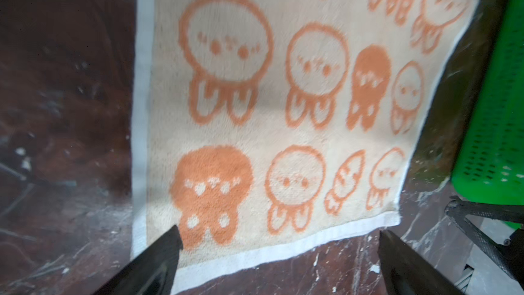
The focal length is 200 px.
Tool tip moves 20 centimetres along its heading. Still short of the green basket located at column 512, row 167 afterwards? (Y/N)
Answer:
N
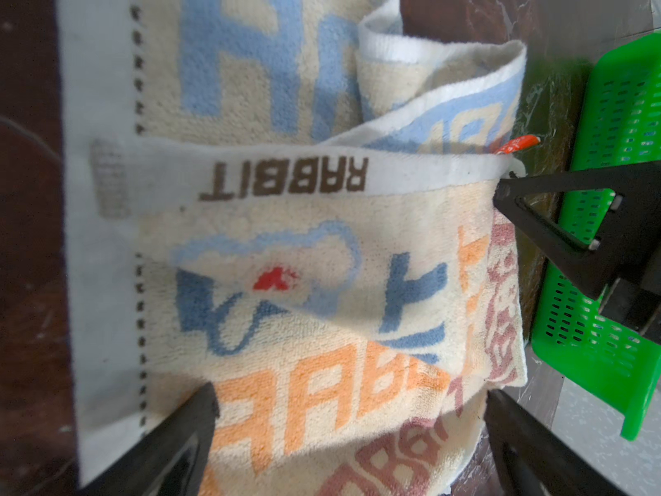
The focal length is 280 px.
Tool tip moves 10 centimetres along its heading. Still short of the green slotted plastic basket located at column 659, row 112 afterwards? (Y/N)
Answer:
Y
